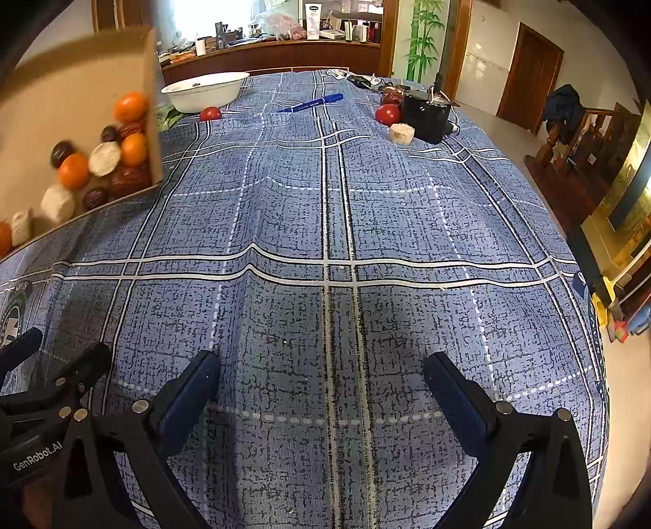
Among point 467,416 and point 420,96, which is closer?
point 467,416

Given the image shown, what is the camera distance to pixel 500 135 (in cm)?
217.1

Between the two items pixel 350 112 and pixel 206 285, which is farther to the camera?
pixel 350 112

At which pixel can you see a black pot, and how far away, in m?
[427,114], 0.205 m

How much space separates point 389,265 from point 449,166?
158mm

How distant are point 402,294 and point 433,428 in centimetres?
7.2

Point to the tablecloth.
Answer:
[325, 227]

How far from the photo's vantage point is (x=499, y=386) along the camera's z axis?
9.8 cm

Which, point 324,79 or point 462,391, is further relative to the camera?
point 324,79

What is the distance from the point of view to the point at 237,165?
0.205 meters

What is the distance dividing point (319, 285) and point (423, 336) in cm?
6.1

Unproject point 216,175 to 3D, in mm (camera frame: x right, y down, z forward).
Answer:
(-95, -95, 197)

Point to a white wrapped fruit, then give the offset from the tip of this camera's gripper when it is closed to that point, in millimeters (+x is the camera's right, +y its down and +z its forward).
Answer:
(402, 134), offset (83, -189, 89)

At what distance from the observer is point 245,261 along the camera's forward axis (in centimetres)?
14.4

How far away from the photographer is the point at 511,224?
0.159 meters

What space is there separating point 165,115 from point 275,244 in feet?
1.230

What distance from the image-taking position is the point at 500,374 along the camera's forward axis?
10.1cm

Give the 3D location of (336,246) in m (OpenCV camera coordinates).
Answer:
(0.009, -0.021, 0.150)

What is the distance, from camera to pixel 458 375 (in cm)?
8.1

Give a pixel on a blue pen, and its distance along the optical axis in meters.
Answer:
[311,103], 0.291 meters

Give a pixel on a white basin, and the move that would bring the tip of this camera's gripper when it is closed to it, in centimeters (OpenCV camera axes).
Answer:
(205, 92), offset (-17.2, -31.4, 13.1)

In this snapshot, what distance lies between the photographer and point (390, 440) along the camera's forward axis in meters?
0.091
